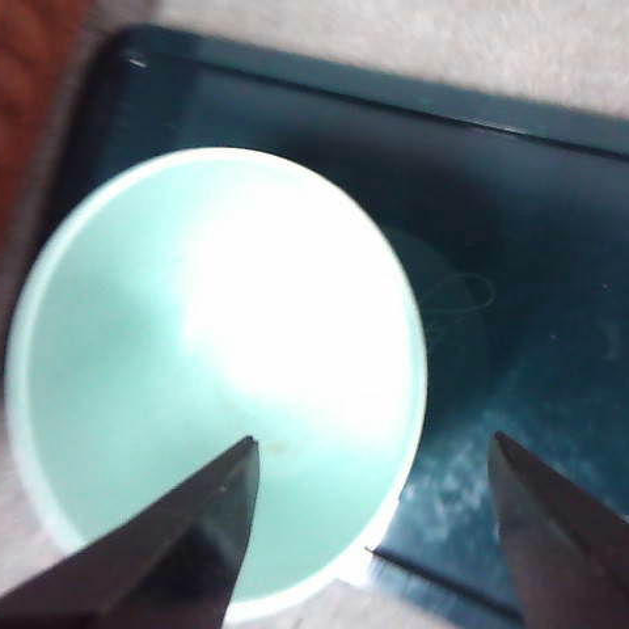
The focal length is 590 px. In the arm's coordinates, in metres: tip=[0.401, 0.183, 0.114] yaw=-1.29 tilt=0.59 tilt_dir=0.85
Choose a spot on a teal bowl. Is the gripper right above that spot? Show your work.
Teal bowl: pixel (219, 300)
Where the gripper would land: (403, 445)
Offset right in the picture ≈ -0.079 m
Offset up in the picture ≈ 0.044 m
Picture right, in the arm's axes = (cos(yaw), sin(yaw)) = (cos(-1.29), sin(-1.29)) = (0.277, -0.961)
Picture up, in the arm's axes = (-sin(yaw), cos(yaw)) = (0.961, 0.277)
Move = offset right × picture right + offset up × picture up = -0.079 × (0.277, -0.961) + 0.044 × (0.961, 0.277) = (0.020, 0.088) m
New position = tip + move = (0.401, 0.183) + (0.020, 0.088) = (0.421, 0.271) m
Length of the move = √(0.020² + 0.088²) = 0.090 m
Lined up (within 0.02 m)? 0.090 ≥ 0.02, so no
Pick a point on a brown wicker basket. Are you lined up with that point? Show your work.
Brown wicker basket: pixel (7, 49)
Where the gripper would land: (403, 445)
Offset right in the picture ≈ -0.142 m
Offset up in the picture ≈ 0.127 m
Picture right, in the arm's axes = (cos(yaw), sin(yaw)) = (cos(-1.29), sin(-1.29)) = (0.277, -0.961)
Picture up, in the arm's axes = (-sin(yaw), cos(yaw)) = (0.961, 0.277)
Move = offset right × picture right + offset up × picture up = -0.142 × (0.277, -0.961) + 0.127 × (0.961, 0.277) = (0.083, 0.172) m
New position = tip + move = (0.401, 0.183) + (0.083, 0.172) = (0.484, 0.355) m
Length of the move = √(0.083² + 0.172²) = 0.191 m
Lined up (within 0.02 m)? 0.191 ≥ 0.02, so no
